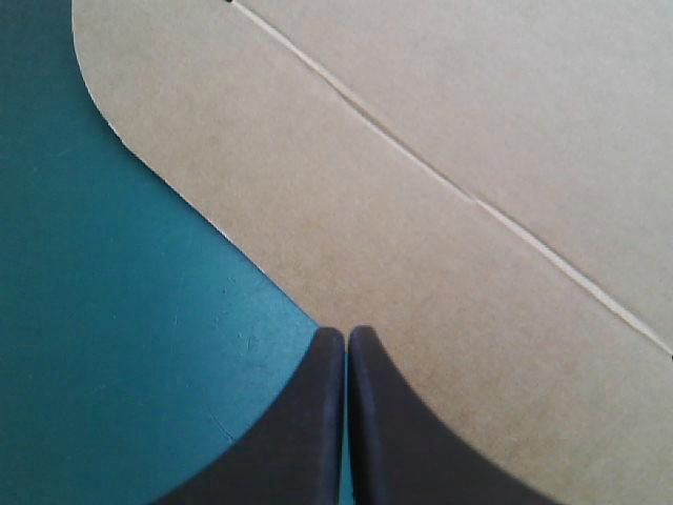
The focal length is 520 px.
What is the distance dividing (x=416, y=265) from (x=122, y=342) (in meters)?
0.154

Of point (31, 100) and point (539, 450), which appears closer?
point (539, 450)

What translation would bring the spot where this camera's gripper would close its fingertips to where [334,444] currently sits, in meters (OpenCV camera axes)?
(-0.001, -0.001, -0.047)

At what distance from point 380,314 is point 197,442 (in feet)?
0.351

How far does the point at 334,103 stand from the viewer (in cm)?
29.0

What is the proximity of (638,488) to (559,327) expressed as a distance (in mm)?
76

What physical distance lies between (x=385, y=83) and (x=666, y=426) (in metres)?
0.218

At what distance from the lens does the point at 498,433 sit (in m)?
0.242

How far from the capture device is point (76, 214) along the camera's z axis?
28.2cm

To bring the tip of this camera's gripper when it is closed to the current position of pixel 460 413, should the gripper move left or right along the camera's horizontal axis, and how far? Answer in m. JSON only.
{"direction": "right", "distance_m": 0.057}

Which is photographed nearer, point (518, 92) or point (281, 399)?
point (281, 399)

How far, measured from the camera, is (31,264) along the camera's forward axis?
276mm

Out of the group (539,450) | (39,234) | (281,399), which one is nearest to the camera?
(281,399)

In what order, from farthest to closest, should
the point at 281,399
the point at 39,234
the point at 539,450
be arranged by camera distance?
the point at 39,234, the point at 539,450, the point at 281,399

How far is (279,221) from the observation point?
10.81 inches

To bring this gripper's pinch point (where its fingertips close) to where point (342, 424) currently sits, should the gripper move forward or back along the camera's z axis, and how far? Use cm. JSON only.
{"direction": "back", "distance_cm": 2.4}

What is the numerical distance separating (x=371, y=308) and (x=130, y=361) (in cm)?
12.3

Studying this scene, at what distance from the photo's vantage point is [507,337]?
255 mm

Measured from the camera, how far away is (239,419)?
0.825 ft

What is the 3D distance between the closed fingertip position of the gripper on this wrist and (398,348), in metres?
0.139

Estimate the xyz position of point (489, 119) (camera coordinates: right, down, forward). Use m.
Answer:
(0.085, -0.060, 0.286)

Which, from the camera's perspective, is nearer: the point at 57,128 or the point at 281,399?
the point at 281,399

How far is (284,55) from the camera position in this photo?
0.975ft

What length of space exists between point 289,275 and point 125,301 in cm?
8.5

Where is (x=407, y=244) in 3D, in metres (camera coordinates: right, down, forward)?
(0.038, 0.009, 0.272)

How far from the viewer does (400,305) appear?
0.261 meters

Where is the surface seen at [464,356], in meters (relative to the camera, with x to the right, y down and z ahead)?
(0.063, 0.062, 0.253)
